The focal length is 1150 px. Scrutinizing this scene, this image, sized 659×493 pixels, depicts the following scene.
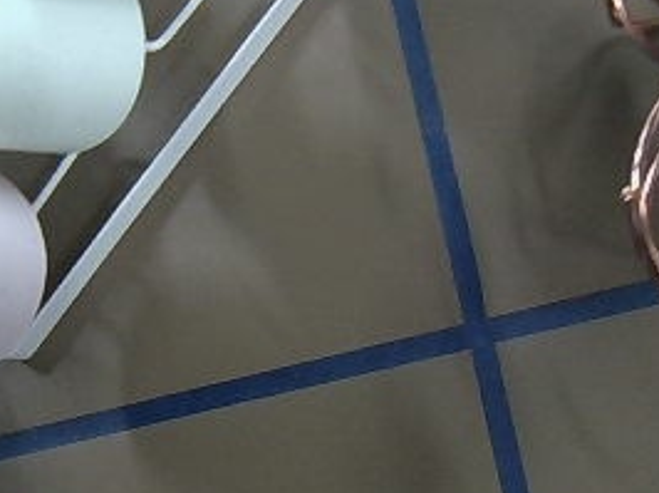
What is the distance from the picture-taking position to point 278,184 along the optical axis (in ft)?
1.515

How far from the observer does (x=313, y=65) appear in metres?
0.464

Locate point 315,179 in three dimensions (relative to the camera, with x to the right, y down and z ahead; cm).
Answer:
(-0.5, -2.6, 45.7)

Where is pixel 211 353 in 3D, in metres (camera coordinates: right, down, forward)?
(-0.046, 0.042, 0.461)

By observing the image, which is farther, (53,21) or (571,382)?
(571,382)

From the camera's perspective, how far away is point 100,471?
46.8 cm

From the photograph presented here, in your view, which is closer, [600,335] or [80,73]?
[80,73]

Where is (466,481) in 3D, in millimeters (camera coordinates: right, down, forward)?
(51, 88, 423)

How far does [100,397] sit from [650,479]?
0.717ft

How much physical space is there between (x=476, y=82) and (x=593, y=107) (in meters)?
0.046

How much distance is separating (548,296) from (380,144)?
8.9 cm

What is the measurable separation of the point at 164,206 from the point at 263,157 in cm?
4.5

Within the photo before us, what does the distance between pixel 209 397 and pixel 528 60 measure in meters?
0.180

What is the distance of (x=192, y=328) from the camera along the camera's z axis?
0.465 m

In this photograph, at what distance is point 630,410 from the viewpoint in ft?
1.339

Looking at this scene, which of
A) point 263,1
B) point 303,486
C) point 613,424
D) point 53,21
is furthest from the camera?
point 263,1

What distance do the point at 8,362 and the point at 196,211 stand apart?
9.9 cm

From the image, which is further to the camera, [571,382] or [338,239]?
[338,239]

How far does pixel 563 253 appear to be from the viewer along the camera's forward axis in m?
0.424

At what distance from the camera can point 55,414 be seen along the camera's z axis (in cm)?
47.7

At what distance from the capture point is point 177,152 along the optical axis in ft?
1.551

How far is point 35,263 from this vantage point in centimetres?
38.8

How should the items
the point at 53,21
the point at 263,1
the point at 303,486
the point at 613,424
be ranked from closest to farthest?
1. the point at 53,21
2. the point at 613,424
3. the point at 303,486
4. the point at 263,1
